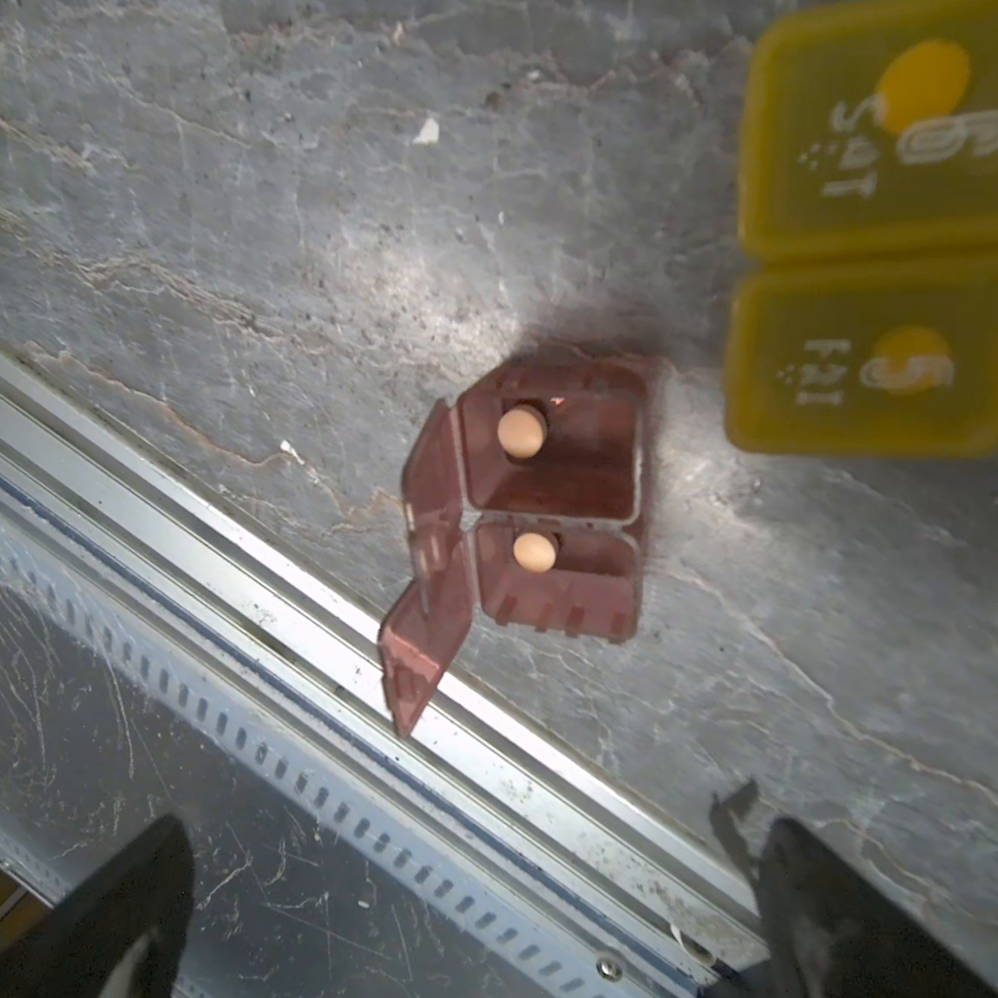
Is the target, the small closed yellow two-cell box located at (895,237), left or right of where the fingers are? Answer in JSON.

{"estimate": "right"}

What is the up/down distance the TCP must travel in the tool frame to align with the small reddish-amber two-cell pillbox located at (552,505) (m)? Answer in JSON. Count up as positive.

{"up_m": 0.034}

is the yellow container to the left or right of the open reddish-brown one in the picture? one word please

right

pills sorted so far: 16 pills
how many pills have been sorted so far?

16 pills so far

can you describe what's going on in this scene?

an open reddish-brown two-compartment container sits on a grey marbled surface, with one small round tan thing in each compartment. a closed yellow container with white lettering is at the upper right, and a metal rail runs diagonally across the lower left. dark gripper fingers show at the bottom corners.

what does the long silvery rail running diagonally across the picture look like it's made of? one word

metal

